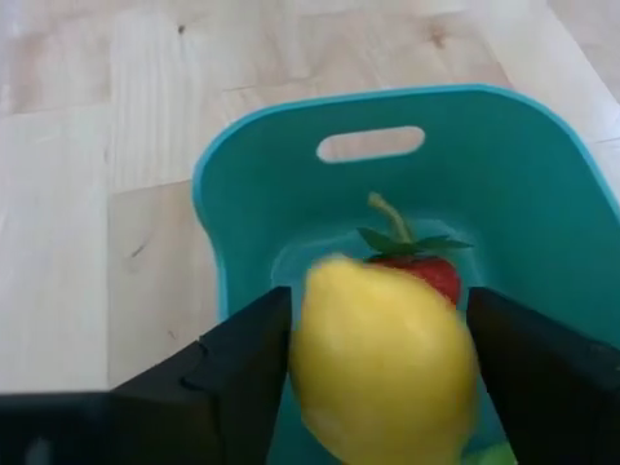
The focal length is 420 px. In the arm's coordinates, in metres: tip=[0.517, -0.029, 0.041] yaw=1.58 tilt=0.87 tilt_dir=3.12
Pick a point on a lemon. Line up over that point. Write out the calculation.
Lemon: pixel (384, 362)
Where the gripper would land: (384, 310)
Gap right in the image ≈ -0.002 m
Gap up in the image ≈ -0.018 m
Image right, in the arm's axes = (cos(yaw), sin(yaw)) = (cos(1.58), sin(1.58)) = (-0.009, 1.000)
Image up, in the arm's axes = (-sin(yaw), cos(yaw)) = (-1.000, -0.009)
Move = gap right * image right + gap up * image up = -0.002 * (-0.009, 1.000) + (-0.018) * (-1.000, -0.009) = (0.018, -0.002) m
Goal = tip + move = (0.517, -0.029) + (0.018, -0.002) = (0.535, -0.031) m
Length of the move = sqrt(0.018^2 + (-0.002)^2) = 0.018 m
Already lined up (within 0.02 m)? 0.018 < 0.02, so yes
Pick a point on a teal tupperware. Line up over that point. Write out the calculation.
Teal tupperware: pixel (499, 185)
Where the gripper would land: (384, 310)
Gap right in the image ≈ 0.040 m
Gap up in the image ≈ 0.046 m
Image right, in the arm's axes = (cos(yaw), sin(yaw)) = (cos(1.58), sin(1.58)) = (-0.009, 1.000)
Image up, in the arm's axes = (-sin(yaw), cos(yaw)) = (-1.000, -0.009)
Move = gap right * image right + gap up * image up = 0.040 * (-0.009, 1.000) + 0.046 * (-1.000, -0.009) = (-0.046, 0.040) m
Goal = tip + move = (0.517, -0.029) + (-0.046, 0.040) = (0.471, 0.011) m
Length of the move = sqrt((-0.046)^2 + 0.040^2) = 0.061 m
Already lined up (within 0.02 m)? 0.061 >= 0.02, so no
